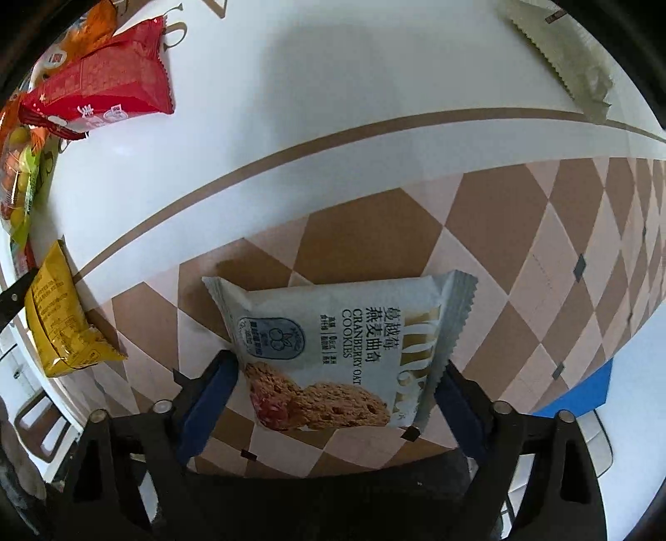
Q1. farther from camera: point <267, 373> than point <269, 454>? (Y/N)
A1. N

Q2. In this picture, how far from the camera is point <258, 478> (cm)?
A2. 17.9 cm

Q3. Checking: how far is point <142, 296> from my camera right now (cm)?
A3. 11.0 cm

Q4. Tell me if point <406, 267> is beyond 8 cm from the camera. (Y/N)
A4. Y

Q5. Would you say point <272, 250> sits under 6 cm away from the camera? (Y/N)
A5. N

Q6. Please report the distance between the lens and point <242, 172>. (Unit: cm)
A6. 8.9 cm

